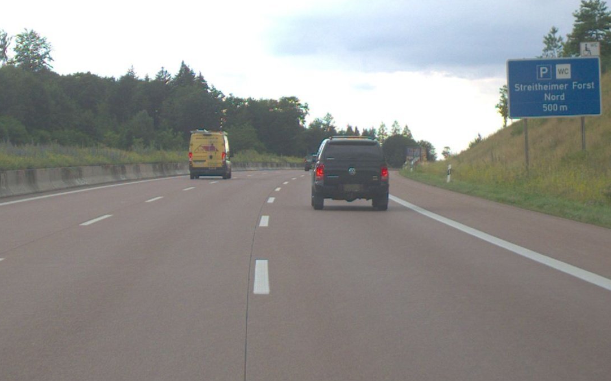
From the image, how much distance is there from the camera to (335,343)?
1495cm

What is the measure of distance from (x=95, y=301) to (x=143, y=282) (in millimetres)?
2684

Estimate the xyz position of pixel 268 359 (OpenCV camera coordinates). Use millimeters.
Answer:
(-264, 1192, 13755)

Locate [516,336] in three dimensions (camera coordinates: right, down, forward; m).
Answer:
(1.71, 1.17, 15.75)

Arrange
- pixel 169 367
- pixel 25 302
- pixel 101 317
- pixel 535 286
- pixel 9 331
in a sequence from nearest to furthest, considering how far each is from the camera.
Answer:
pixel 169 367, pixel 9 331, pixel 101 317, pixel 25 302, pixel 535 286

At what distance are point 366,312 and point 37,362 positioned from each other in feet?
16.3

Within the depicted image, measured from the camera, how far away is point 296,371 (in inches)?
513

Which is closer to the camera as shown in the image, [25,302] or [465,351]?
[465,351]

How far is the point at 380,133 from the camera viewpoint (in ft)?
155

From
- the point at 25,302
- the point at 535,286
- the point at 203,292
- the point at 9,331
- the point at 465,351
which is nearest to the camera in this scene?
the point at 465,351

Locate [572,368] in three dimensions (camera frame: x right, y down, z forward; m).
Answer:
(1.85, 1.23, 13.53)

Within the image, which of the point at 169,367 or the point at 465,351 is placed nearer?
the point at 169,367

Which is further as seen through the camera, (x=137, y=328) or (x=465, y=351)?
(x=137, y=328)

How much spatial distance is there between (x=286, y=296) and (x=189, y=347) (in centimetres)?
510

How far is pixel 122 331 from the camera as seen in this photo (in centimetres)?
1569

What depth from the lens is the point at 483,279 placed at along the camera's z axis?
22259 mm

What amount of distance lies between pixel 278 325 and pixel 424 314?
71.1 inches

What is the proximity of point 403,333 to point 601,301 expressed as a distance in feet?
13.3

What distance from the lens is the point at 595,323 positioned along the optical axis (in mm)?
17022

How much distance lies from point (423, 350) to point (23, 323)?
370 centimetres

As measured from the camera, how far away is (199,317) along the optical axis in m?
17.0

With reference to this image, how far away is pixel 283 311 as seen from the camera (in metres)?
17.7

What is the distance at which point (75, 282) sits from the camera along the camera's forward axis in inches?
835
